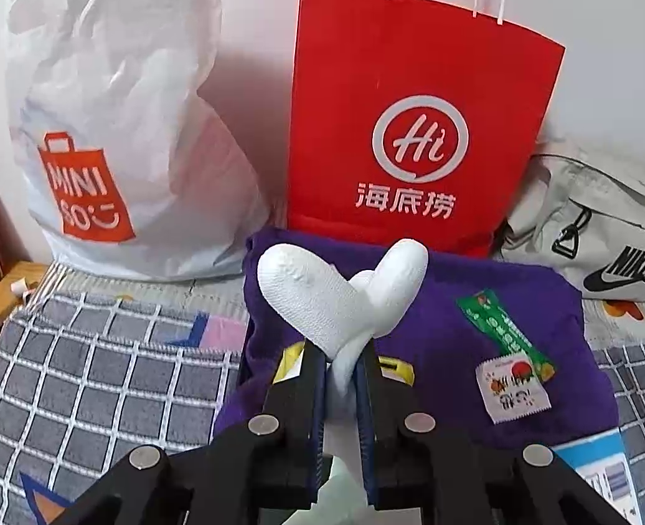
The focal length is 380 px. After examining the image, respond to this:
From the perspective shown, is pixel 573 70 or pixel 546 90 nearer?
pixel 546 90

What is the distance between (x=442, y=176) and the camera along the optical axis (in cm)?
33.4

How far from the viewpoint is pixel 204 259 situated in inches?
13.47

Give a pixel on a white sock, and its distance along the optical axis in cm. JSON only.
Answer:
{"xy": [344, 300], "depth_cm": 11.6}

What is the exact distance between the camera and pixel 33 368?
266mm

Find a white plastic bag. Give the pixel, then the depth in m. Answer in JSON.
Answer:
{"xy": [114, 100], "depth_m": 0.209}

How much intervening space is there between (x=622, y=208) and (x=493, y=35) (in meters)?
0.26

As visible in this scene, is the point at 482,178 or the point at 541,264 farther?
the point at 541,264

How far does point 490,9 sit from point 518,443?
42.2 centimetres

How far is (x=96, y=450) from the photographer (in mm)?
237

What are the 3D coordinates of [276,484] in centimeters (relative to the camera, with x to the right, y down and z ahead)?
(-0.9, 4.3, 6.4)

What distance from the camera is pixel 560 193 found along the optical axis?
0.36 m

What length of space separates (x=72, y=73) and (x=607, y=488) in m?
0.48

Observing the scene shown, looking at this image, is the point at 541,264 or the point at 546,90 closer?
the point at 546,90

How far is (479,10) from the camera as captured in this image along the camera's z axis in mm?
321

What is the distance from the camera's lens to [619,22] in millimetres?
294

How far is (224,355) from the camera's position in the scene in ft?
1.04

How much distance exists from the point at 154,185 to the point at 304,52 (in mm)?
152

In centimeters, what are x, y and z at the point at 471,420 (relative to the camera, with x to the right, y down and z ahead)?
(12.5, 13.5, 28.9)
